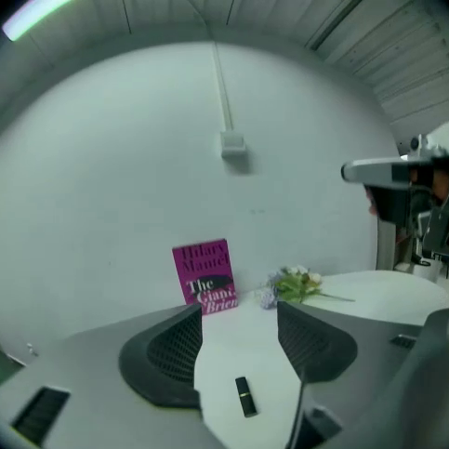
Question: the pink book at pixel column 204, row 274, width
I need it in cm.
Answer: Roughly 16.0 centimetres

